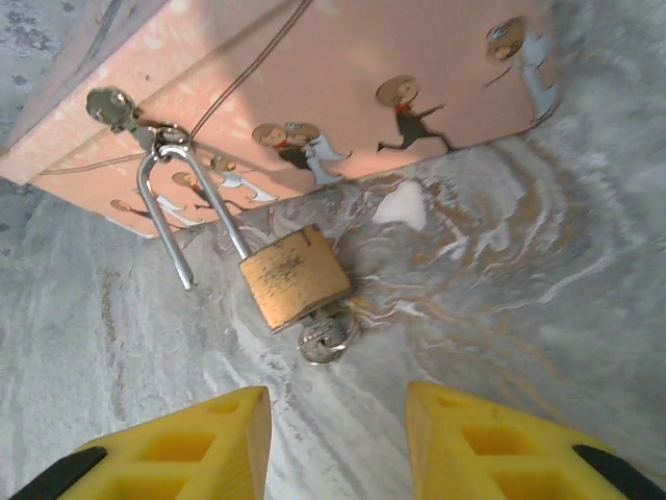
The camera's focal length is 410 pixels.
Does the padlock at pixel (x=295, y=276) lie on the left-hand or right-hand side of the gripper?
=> Left.
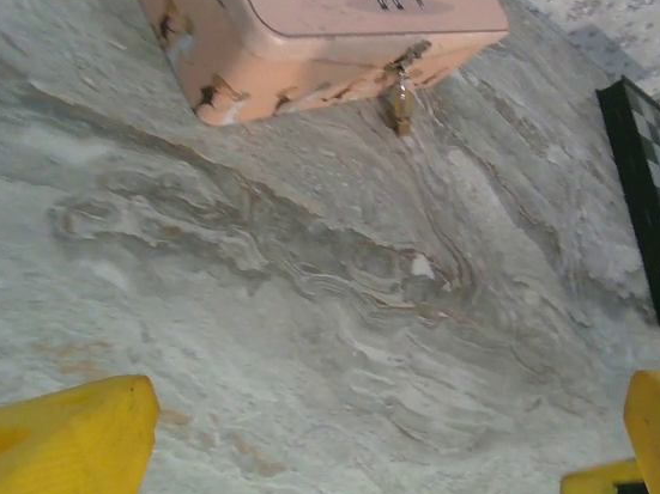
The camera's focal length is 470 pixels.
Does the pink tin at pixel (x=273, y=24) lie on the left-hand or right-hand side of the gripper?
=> Left.
